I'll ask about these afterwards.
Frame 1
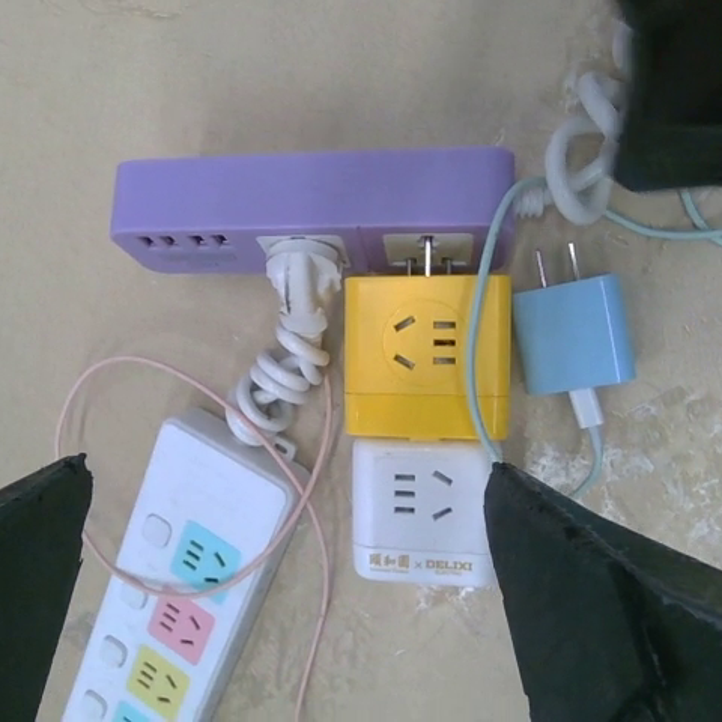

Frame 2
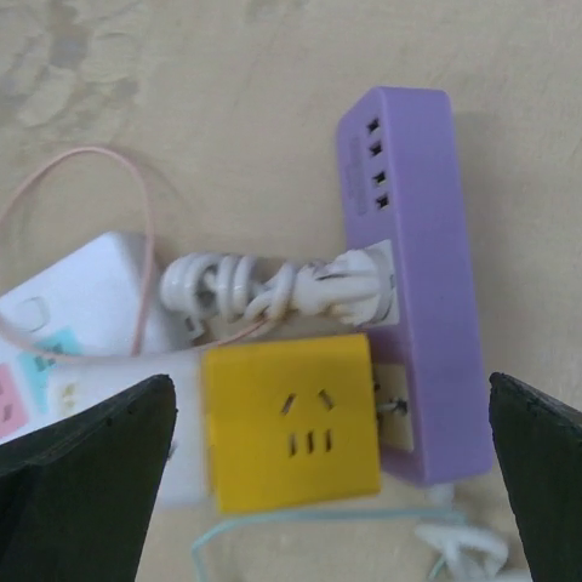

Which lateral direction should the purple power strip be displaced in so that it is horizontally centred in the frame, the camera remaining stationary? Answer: left
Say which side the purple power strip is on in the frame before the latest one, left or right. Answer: left
